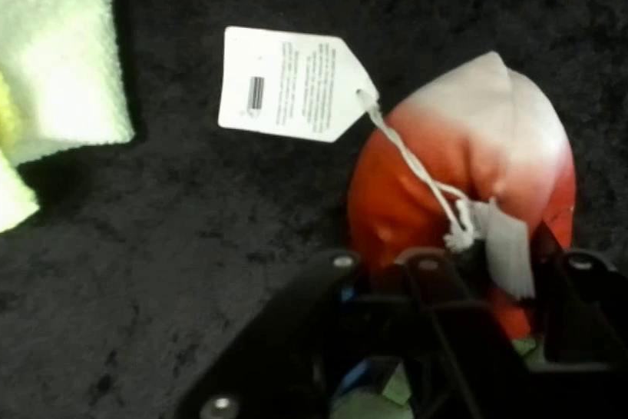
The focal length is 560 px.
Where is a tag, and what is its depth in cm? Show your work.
Location: (291, 84)
Edge pixels: (293, 137), (304, 33)
Apparent size = sqrt((304 - 293)^2 + (137 - 33)^2) = 105 px
True size: about 3.2 cm
Distance = focal length * true size / apparent size = 560 * 3.2 / 105 = 17.1 cm
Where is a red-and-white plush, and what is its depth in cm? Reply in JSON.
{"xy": [472, 148], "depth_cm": 14.4}
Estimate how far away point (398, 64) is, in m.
0.19
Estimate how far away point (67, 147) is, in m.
0.17
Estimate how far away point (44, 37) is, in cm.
15.0
